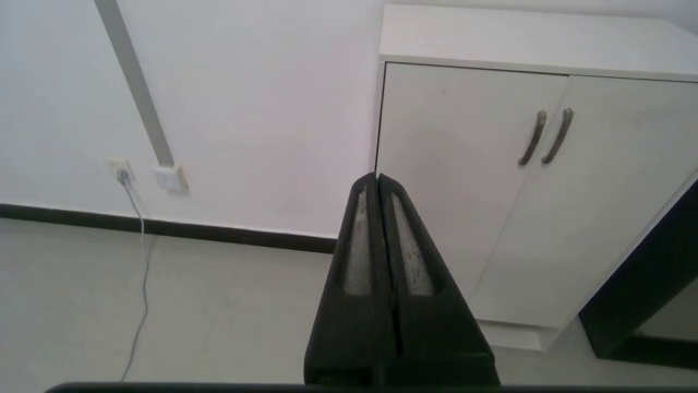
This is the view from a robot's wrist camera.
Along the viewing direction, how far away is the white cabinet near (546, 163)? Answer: 529 mm
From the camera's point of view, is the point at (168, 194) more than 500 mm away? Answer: Yes
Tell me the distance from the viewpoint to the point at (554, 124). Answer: 489 mm
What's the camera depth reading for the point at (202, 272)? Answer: 1062 mm
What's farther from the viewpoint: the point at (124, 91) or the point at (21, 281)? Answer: The point at (21, 281)
